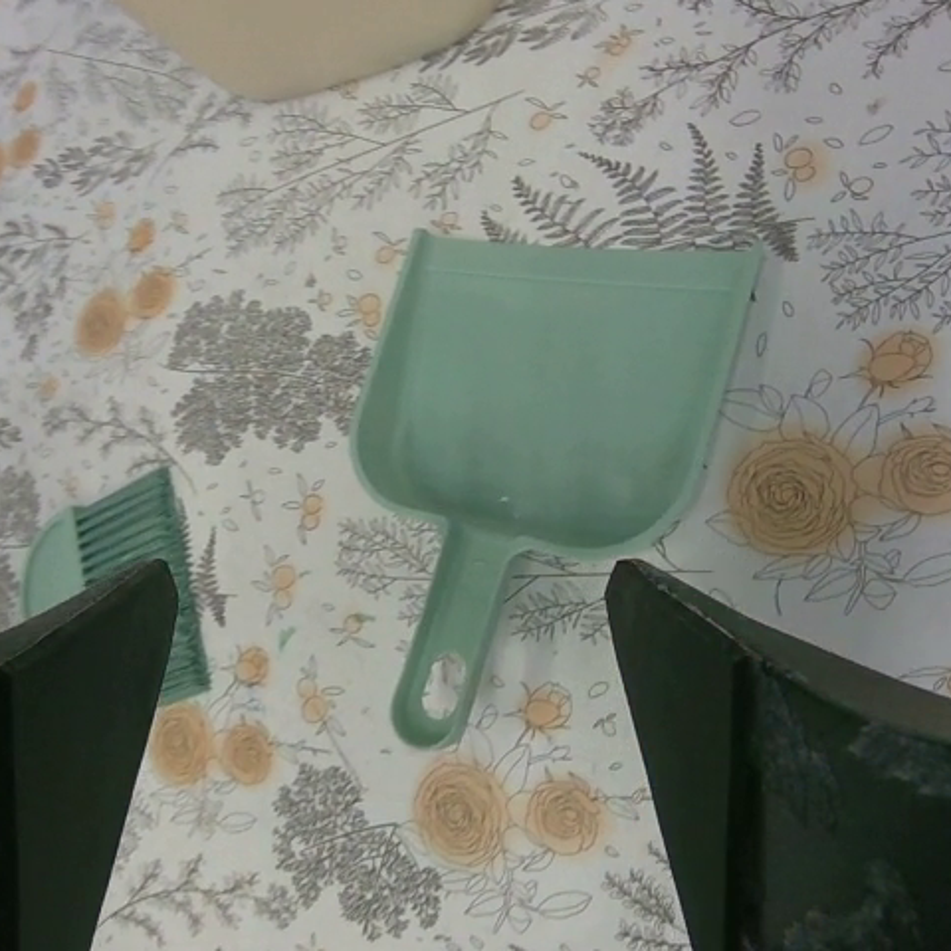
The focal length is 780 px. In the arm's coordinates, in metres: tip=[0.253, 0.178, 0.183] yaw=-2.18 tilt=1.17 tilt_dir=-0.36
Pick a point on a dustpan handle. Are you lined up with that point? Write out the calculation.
Dustpan handle: at (462, 603)
Where the gripper would land if lowered vertically: (614, 623)
Error right in the picture ≈ -0.048 m
Error up in the picture ≈ 0.007 m
Picture right, in the arm's axes = (cos(yaw), sin(yaw)) = (cos(-2.18), sin(-2.18)) = (-0.572, -0.820)
Picture up, in the arm's axes = (-sin(yaw), cos(yaw)) = (0.820, -0.572)
Move = error right * picture right + error up * picture up = -0.048 * (-0.572, -0.820) + 0.007 * (0.820, -0.572) = (0.033, 0.035) m
New position = tip + move = (0.253, 0.178) + (0.033, 0.035) = (0.286, 0.213) m
Length of the move = sqrt(0.033^2 + 0.035^2) = 0.048 m
Lined up (within 0.02 m)? 0.048 >= 0.02, so no
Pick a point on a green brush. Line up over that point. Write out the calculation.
Green brush: at (133, 526)
Where the gripper would land if lowered vertically: (614, 623)
Error right in the picture ≈ -0.243 m
Error up in the picture ≈ 0.056 m
Picture right, in the arm's axes = (cos(yaw), sin(yaw)) = (cos(-2.18), sin(-2.18)) = (-0.572, -0.820)
Picture up, in the arm's axes = (-sin(yaw), cos(yaw)) = (0.820, -0.572)
Move = error right * picture right + error up * picture up = -0.243 * (-0.572, -0.820) + 0.056 * (0.820, -0.572) = (0.185, 0.167) m
New position = tip + move = (0.253, 0.178) + (0.185, 0.167) = (0.438, 0.345) m
Length of the move = sqrt(0.185^2 + 0.167^2) = 0.249 m
Lined up before the move (within 0.02 m)? 0.249 >= 0.02, so no
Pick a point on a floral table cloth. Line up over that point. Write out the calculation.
Floral table cloth: at (90, 268)
Where the gripper would land if lowered vertically: (614, 623)
Error right in the picture ≈ -0.287 m
Error up in the picture ≈ 0.213 m
Picture right, in the arm's axes = (cos(yaw), sin(yaw)) = (cos(-2.18), sin(-2.18)) = (-0.572, -0.820)
Picture up, in the arm's axes = (-sin(yaw), cos(yaw)) = (0.820, -0.572)
Move = error right * picture right + error up * picture up = -0.287 * (-0.572, -0.820) + 0.213 * (0.820, -0.572) = (0.339, 0.114) m
New position = tip + move = (0.253, 0.178) + (0.339, 0.114) = (0.592, 0.292) m
Length of the move = sqrt(0.339^2 + 0.114^2) = 0.358 m
Lined up before the move (within 0.02 m)? 0.358 >= 0.02, so no
